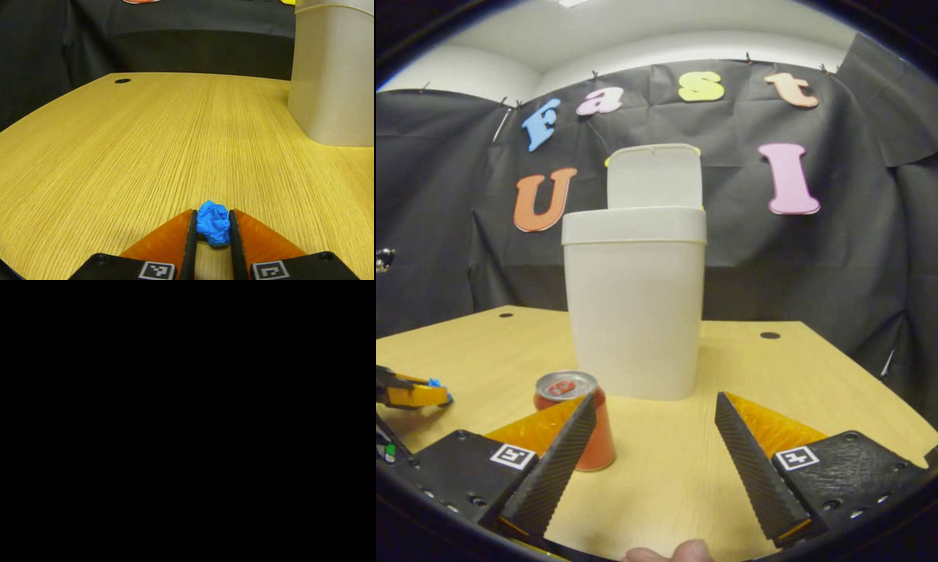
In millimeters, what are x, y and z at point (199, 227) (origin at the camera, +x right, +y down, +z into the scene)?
(7, 68, 122)

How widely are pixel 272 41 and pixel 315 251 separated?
64.7 centimetres

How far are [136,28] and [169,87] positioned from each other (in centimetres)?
33.4

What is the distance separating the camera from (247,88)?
1.563 ft

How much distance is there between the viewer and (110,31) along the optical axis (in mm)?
589

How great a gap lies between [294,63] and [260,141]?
7.76 inches

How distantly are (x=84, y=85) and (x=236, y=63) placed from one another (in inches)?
20.11

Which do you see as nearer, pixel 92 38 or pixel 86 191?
pixel 86 191

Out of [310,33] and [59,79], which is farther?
[59,79]

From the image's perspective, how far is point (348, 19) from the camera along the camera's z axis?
13.2cm

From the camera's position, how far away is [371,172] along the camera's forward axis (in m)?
0.175

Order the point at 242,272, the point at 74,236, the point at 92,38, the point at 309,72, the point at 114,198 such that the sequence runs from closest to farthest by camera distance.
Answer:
1. the point at 242,272
2. the point at 74,236
3. the point at 114,198
4. the point at 309,72
5. the point at 92,38

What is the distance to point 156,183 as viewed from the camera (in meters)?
0.197

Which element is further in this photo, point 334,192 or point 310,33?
point 310,33

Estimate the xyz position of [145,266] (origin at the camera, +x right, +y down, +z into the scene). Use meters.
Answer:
(-0.020, 0.062, 0.067)

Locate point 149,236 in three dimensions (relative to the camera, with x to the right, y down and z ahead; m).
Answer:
(-0.025, 0.065, 0.103)

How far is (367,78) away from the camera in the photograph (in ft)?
0.565

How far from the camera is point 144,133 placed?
0.936 ft

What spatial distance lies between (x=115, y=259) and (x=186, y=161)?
165 mm

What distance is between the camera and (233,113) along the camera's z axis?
339 mm

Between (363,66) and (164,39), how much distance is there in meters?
0.597

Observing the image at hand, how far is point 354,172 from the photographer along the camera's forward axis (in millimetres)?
182

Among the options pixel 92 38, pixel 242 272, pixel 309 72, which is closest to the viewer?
pixel 242 272
